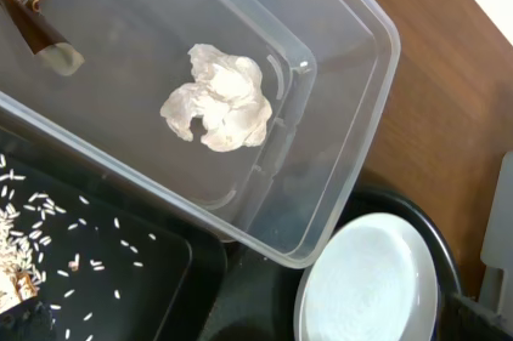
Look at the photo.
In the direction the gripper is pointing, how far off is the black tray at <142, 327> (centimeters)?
13.7
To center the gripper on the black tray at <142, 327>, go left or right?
left
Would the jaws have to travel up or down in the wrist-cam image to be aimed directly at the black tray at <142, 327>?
down
